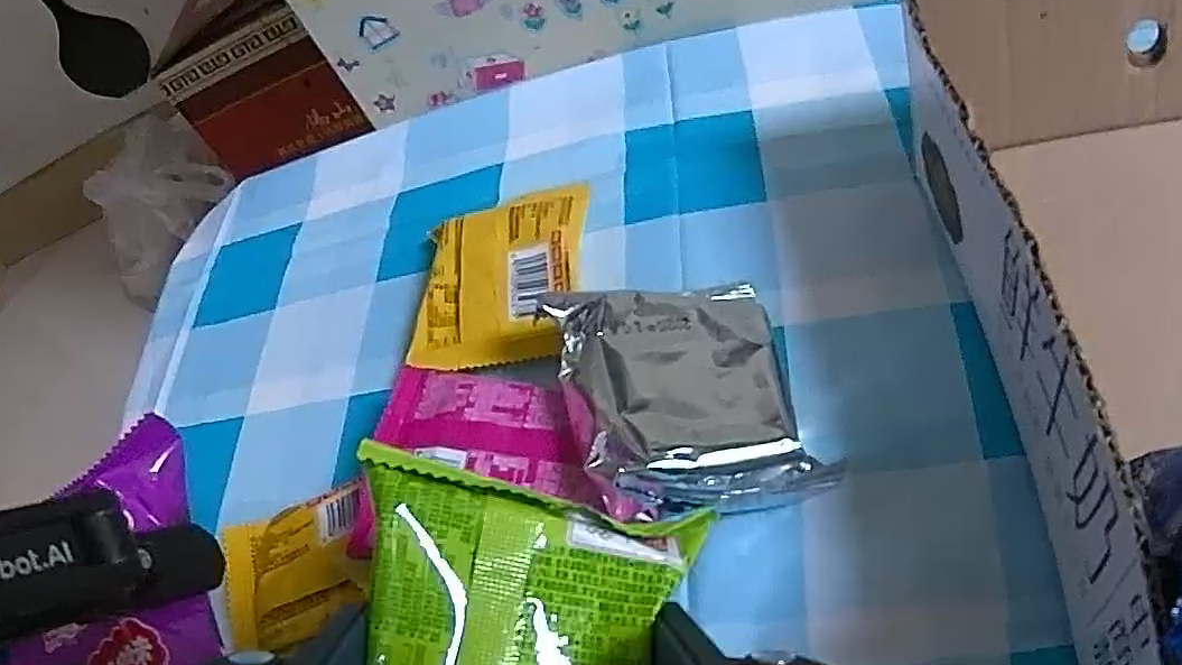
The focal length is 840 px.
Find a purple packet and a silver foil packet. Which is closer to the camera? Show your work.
Purple packet: at (155, 648), depth ≈ 17.6 cm
Silver foil packet: at (671, 380), depth ≈ 21.9 cm
Compare the depths: 17.6 < 21.9
Answer: purple packet
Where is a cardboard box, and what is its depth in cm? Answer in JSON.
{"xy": [1181, 228], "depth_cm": 20.2}
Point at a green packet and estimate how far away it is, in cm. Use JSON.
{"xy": [515, 608], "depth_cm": 12.9}
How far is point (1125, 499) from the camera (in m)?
0.127
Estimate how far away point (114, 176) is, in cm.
74.8
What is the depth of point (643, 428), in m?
0.211
